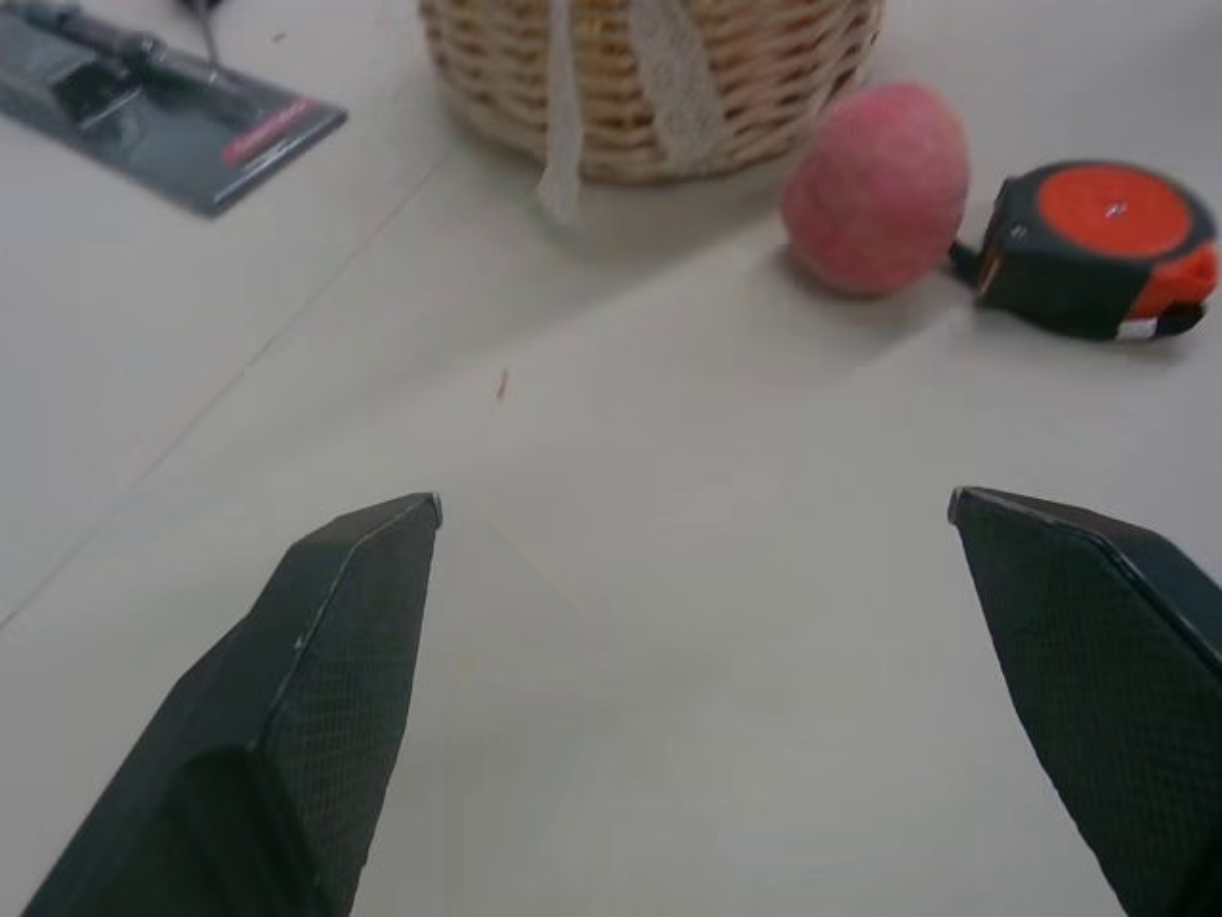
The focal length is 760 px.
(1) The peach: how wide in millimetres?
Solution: About 57 mm across.
